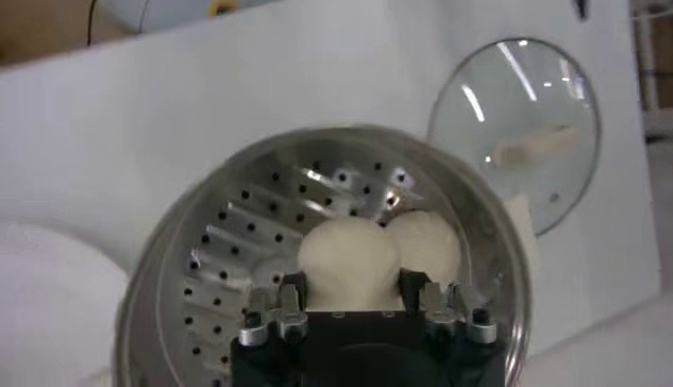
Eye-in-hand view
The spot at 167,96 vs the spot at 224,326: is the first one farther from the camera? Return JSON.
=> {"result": true}
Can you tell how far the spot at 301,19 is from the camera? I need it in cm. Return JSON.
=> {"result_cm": 41.1}
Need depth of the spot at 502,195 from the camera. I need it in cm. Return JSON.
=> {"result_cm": 49.8}
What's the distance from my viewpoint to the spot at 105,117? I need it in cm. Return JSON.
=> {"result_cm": 37.7}
